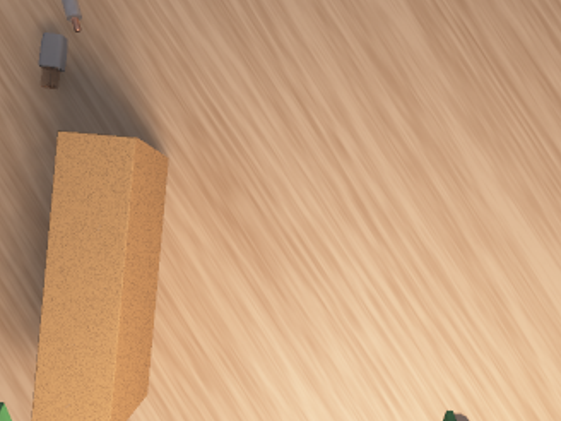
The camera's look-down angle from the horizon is 88 deg.
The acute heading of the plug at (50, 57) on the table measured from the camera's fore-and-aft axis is 4 deg.
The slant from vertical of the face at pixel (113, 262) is 89 deg.
